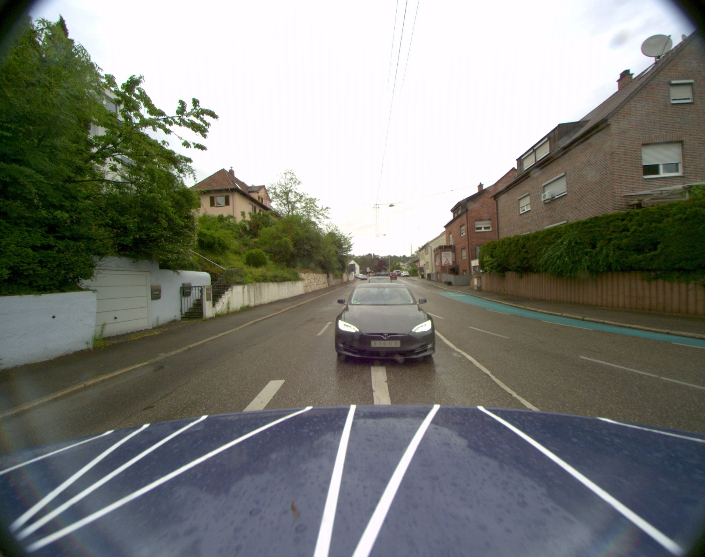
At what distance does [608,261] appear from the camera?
10.2 metres

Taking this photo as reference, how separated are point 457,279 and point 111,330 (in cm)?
2821

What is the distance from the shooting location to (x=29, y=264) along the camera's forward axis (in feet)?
16.7

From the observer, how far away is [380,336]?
170 inches

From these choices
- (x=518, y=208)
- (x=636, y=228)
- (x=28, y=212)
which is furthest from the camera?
(x=518, y=208)

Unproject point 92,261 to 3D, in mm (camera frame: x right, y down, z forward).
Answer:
(-6733, -516, 6365)

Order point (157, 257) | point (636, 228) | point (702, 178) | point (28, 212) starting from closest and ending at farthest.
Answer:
point (28, 212)
point (157, 257)
point (636, 228)
point (702, 178)

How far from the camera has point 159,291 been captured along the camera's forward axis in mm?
9797

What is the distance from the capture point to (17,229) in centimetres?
490

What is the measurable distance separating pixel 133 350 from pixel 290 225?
59.3 feet

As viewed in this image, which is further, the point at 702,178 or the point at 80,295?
the point at 702,178

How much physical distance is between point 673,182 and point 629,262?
238 inches

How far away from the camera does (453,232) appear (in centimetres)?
3460

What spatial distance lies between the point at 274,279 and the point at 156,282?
329 inches

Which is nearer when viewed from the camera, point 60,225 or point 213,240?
point 60,225

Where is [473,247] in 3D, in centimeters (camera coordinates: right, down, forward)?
(1353, -377, 2802)

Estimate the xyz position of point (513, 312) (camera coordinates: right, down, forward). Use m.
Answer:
(7.43, 1.46, 11.55)

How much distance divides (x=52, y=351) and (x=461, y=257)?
1317 inches

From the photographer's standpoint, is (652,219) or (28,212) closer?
(28,212)

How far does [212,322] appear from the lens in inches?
422

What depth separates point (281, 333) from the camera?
8.23 m

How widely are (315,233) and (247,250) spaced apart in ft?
33.0

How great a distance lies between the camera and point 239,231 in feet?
79.4
